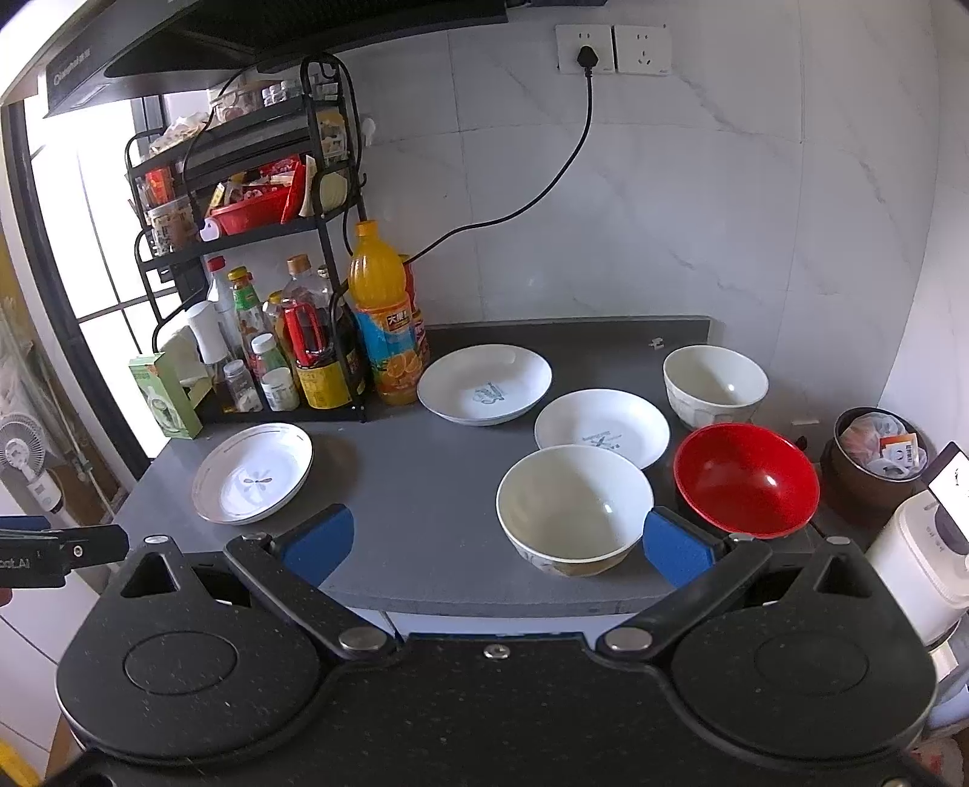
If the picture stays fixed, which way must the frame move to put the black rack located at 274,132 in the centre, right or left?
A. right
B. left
B.

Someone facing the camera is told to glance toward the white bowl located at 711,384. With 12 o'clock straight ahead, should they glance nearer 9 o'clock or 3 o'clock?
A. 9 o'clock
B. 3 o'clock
A.

